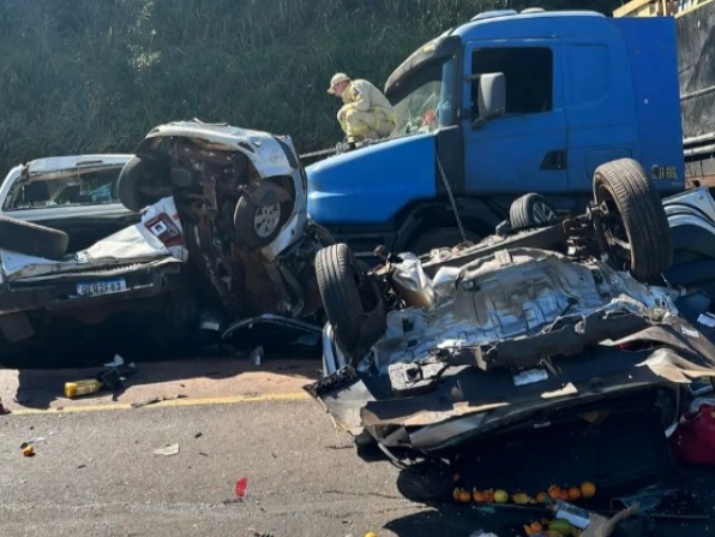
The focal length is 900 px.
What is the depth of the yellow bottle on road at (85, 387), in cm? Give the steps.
Opposite edges: (63, 390), (103, 385)
True size ≈ 28.6 cm
Size in pixels = sqrt((103 - 63)^2 + (390 - 385)^2) = 40 px
Distance = focal length * true size / size in pixels = 900 * 28.6 / 40 = 643.5 cm
